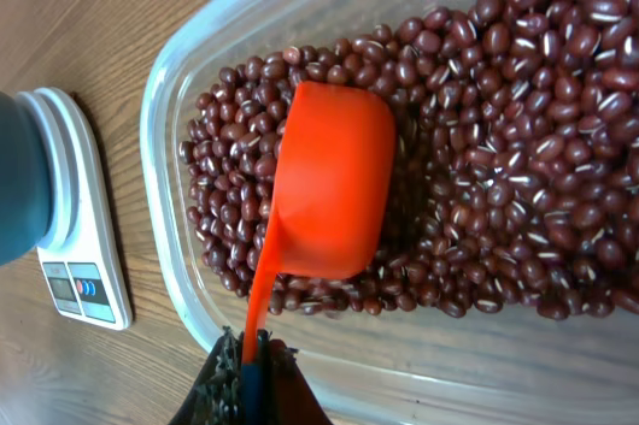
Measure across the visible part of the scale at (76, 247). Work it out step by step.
Actual size ≈ 21.4 cm
Edges: (43, 88), (93, 324)
Size in pixels = √((93 − 43)² + (324 − 88)²) = 241 px
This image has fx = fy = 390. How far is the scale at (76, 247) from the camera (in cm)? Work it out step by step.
Depth = focal length × actual size ÷ size in pixels = 390 × 21.4 ÷ 241 = 34.6 cm
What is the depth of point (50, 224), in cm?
33.1
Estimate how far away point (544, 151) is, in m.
0.11
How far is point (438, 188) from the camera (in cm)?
12.5
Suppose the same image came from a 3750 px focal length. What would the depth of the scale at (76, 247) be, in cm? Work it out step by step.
Depth = focal length × actual size ÷ size in pixels = 3750 × 21.4 ÷ 241 = 333.0 cm
